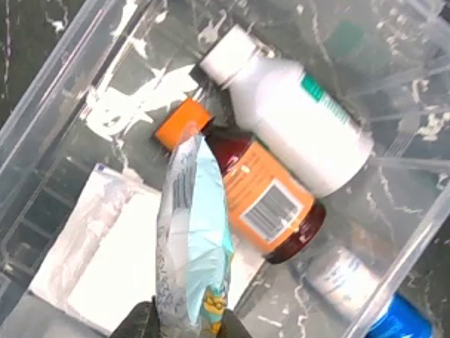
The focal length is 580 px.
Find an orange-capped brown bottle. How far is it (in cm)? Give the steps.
Position in the image: (279, 217)
Opposite edges: (173, 112), (306, 245)
Span in the image = sqrt((306 - 173)^2 + (245 - 112)^2) = 188 px
True span ≈ 9.9 cm
Depth = focal length * true span / span in the image = 580 * 9.9 / 188 = 30.5 cm
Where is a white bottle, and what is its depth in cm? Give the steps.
Position in the image: (281, 105)
Opposite edges: (216, 46), (356, 174)
Span in the image = sqrt((356 - 216)^2 + (174 - 46)^2) = 190 px
True span ≈ 10.0 cm
Depth = focal length * true span / span in the image = 580 * 10.0 / 190 = 30.5 cm
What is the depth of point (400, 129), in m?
0.297
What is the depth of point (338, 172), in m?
0.311
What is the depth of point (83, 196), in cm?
33.0
